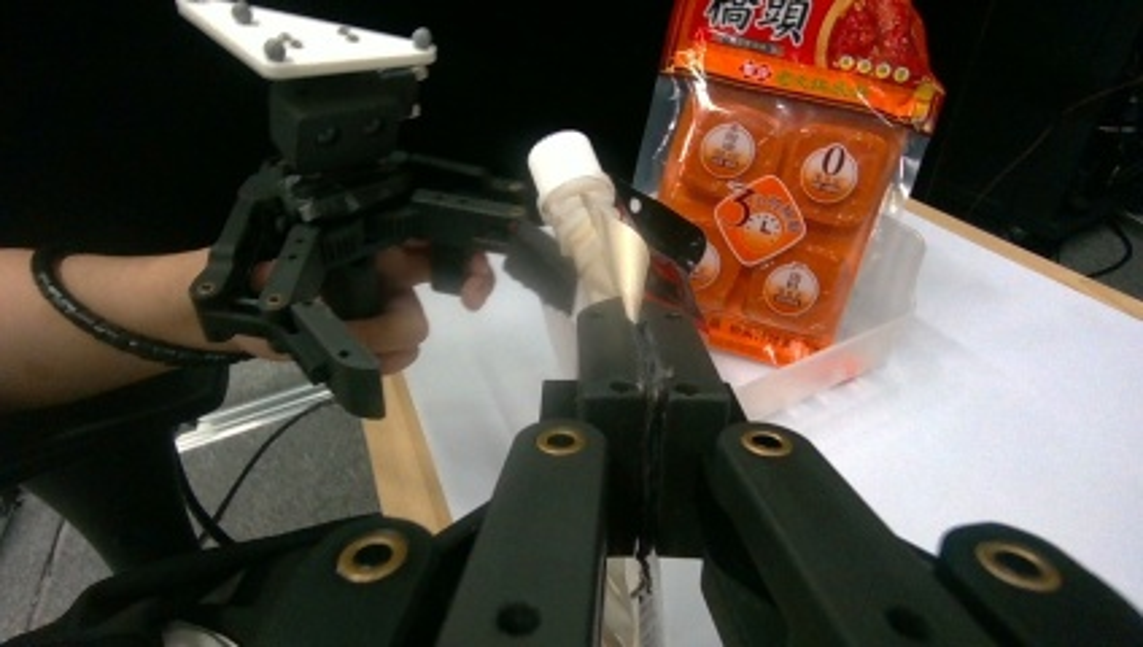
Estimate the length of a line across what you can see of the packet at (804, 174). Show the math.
Actual size ≈ 17.6 cm
Edge pixels: (646, 137), (903, 197)
Size in pixels = √((903 − 646)² + (197 − 137)²) = 264 px
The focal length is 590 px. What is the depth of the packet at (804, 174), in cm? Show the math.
Depth = focal length × actual size ÷ size in pixels = 590 × 17.6 ÷ 264 = 39.3 cm
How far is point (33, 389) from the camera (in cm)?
34.7
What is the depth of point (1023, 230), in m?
1.459
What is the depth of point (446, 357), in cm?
46.7
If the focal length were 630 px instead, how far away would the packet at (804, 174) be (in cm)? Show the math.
Depth = focal length × actual size ÷ size in pixels = 630 × 17.6 ÷ 264 = 42.0 cm
